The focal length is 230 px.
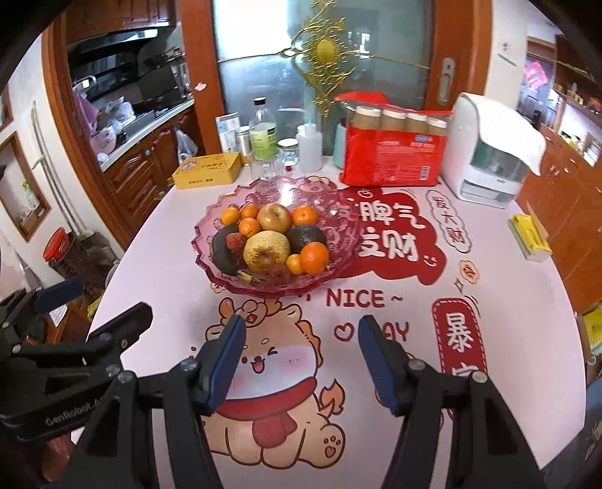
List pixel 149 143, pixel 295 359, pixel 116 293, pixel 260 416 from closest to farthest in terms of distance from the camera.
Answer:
1. pixel 260 416
2. pixel 295 359
3. pixel 116 293
4. pixel 149 143

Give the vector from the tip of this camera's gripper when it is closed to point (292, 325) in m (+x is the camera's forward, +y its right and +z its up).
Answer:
(0.197, -0.014, -0.060)

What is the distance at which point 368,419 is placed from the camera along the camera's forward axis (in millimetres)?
235

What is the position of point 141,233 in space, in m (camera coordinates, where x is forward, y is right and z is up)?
(0.467, -0.396, 0.064)

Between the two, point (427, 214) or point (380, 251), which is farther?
point (427, 214)

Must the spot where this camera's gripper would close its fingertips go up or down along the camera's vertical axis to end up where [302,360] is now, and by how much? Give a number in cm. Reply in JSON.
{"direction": "down", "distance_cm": 10.1}

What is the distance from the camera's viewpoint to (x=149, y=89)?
1.30 meters

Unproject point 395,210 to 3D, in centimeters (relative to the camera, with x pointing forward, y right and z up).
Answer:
(48.4, 21.2, 10.9)

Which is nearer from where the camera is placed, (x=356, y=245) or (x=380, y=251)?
(x=356, y=245)

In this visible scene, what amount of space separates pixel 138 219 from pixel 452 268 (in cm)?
160.5

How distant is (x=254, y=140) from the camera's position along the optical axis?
543 mm

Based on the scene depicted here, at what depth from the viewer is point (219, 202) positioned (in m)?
0.41

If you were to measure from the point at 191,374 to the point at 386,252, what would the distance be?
394 mm

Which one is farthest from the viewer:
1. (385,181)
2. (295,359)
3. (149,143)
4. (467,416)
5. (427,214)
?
(149,143)

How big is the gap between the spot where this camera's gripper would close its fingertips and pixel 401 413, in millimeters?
78

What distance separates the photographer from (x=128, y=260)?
41.2 cm

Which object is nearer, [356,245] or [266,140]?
[356,245]

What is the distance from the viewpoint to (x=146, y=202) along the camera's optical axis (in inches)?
49.76

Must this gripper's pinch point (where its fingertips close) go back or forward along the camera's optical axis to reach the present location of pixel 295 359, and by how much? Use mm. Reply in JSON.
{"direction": "forward", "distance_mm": 164}

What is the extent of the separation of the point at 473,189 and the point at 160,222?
0.82 metres

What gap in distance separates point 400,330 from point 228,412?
0.892 feet

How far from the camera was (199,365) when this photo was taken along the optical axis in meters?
0.08

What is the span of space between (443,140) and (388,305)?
0.45 metres

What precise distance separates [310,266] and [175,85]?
209.7cm

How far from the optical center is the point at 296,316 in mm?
335

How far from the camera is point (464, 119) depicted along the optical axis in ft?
1.26

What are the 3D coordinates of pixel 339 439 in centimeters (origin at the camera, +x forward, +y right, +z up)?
(22.0, 4.7, -22.7)
